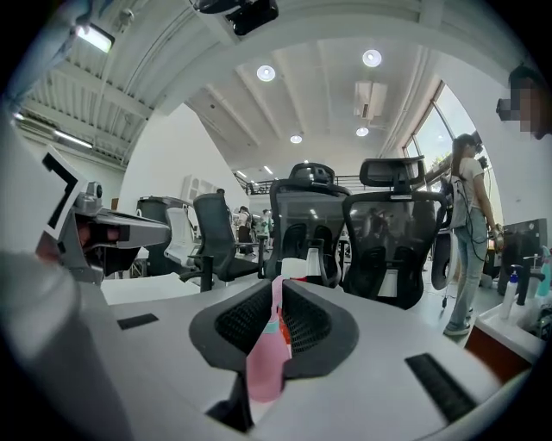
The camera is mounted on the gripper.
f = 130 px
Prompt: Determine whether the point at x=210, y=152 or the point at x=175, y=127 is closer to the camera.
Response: point at x=175, y=127

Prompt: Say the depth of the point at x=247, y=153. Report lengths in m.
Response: 6.22

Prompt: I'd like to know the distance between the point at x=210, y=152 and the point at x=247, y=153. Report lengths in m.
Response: 3.37

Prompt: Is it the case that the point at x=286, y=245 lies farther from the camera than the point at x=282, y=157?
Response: No

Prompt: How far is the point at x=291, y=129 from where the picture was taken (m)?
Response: 5.15

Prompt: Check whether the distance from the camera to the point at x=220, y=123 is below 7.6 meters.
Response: Yes

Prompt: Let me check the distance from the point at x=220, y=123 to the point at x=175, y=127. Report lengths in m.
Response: 3.47

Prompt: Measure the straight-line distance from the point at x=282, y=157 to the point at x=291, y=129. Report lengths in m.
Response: 1.33

